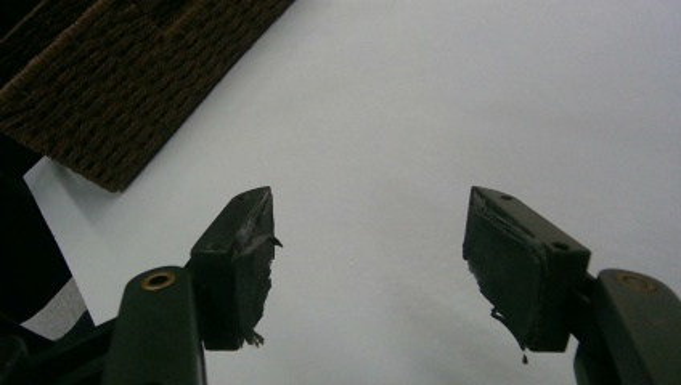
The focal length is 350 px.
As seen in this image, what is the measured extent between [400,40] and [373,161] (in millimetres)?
120

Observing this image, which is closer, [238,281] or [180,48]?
[238,281]

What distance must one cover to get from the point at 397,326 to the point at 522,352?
0.055 metres

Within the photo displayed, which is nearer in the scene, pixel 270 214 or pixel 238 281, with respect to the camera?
pixel 238 281

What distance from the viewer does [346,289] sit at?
19.4 centimetres

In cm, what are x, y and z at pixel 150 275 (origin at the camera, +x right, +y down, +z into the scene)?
(-3.8, 1.7, 7.0)

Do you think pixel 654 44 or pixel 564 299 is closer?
pixel 564 299

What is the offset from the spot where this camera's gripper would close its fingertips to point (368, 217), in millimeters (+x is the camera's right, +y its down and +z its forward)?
(8, 9, 99)

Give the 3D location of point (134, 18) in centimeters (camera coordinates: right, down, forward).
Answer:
(-18.0, -15.2, 30.4)

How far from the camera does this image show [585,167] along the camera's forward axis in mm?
172

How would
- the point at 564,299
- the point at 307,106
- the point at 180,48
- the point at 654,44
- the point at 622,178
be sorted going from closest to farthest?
the point at 564,299 < the point at 622,178 < the point at 654,44 < the point at 307,106 < the point at 180,48

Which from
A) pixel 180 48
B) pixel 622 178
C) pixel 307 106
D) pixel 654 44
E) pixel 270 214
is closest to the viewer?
pixel 270 214

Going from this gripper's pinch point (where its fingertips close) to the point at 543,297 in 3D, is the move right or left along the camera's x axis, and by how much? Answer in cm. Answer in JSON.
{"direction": "right", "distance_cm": 3.1}

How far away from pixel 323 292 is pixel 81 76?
277 mm

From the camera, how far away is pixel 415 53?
269 mm

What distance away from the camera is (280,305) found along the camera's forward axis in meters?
0.207

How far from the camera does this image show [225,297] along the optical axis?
0.072 metres

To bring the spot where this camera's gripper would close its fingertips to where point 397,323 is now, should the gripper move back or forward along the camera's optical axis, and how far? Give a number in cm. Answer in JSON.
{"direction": "forward", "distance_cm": 6.1}

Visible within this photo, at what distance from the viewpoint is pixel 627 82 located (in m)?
0.185

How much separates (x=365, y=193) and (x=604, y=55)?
0.159 meters

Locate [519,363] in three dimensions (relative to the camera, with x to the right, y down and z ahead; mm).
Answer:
(74, 71, 144)

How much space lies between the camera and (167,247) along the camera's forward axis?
0.915 ft

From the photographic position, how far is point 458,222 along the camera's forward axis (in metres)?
0.186

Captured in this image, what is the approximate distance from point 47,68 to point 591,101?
38.3 centimetres

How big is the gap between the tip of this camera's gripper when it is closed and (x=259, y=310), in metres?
0.045

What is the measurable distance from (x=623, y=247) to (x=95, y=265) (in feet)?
1.237

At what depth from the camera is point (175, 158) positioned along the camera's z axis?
0.342m
